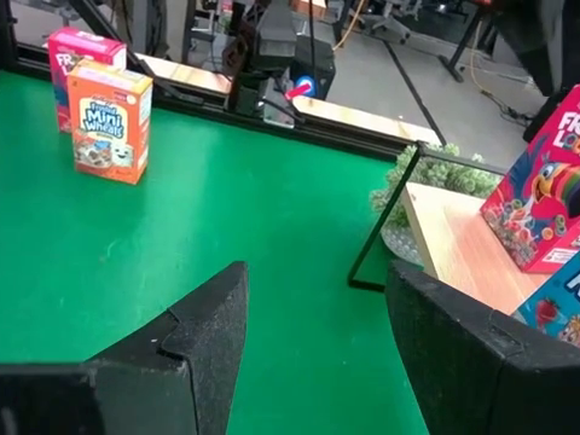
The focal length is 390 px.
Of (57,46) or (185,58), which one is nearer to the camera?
(57,46)

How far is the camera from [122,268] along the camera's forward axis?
1.247ft

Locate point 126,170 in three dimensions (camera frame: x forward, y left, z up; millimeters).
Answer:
(461, 192, 54)

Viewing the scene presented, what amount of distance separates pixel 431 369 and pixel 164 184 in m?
0.456

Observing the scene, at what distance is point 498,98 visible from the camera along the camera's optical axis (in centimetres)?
398.7

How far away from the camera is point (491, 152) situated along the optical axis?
2.970 metres

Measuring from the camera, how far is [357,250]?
49.4 cm

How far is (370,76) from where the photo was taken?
11.802 ft

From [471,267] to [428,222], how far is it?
48 millimetres

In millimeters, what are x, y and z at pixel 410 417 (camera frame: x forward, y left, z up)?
(345, -106, -176)

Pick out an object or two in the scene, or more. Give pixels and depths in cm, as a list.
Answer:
- pink-red box (563, 169): 27.6 cm

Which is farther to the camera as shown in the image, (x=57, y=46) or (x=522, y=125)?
(x=522, y=125)

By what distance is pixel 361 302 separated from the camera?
43.0 centimetres

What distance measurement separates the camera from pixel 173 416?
5.3 centimetres

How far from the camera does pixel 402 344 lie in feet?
0.310

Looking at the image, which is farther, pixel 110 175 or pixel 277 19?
pixel 277 19

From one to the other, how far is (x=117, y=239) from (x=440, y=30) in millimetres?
5177

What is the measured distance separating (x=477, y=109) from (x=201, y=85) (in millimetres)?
3652
